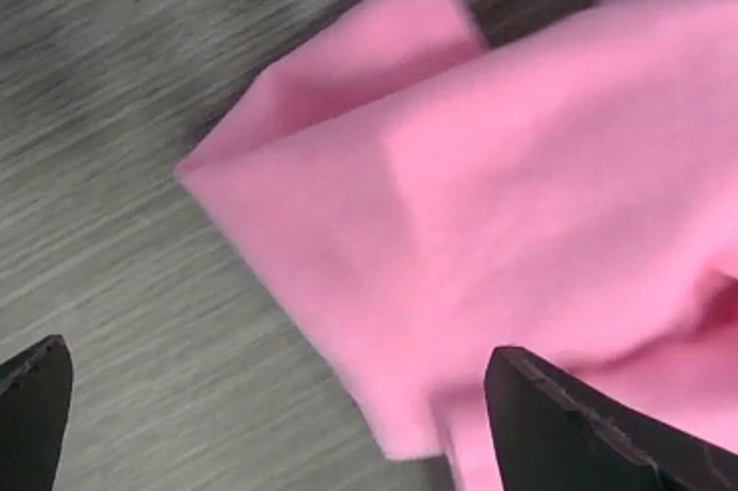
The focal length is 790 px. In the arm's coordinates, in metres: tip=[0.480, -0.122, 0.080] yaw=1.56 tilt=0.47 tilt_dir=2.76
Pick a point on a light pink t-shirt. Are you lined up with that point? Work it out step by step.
Light pink t-shirt: at (622, 215)
Spot straight below the gripper: (253, 259)
Error right in the picture ≈ 0.084 m
Error up in the picture ≈ 0.013 m
Picture right, in the arm's axes = (cos(yaw), sin(yaw)) = (cos(1.56), sin(1.56)) = (0.011, 1.000)
Picture up, in the arm's axes = (-sin(yaw), cos(yaw)) = (-1.000, 0.011)
Move = error right * picture right + error up * picture up = 0.084 * (0.011, 1.000) + 0.013 * (-1.000, 0.011) = (-0.012, 0.084) m
Target = tip + move = (0.480, -0.122) + (-0.012, 0.084) = (0.468, -0.038) m
Length of the move = sqrt((-0.012)^2 + 0.084^2) = 0.085 m
Lined up (within 0.02 m)? 0.085 >= 0.02, so no
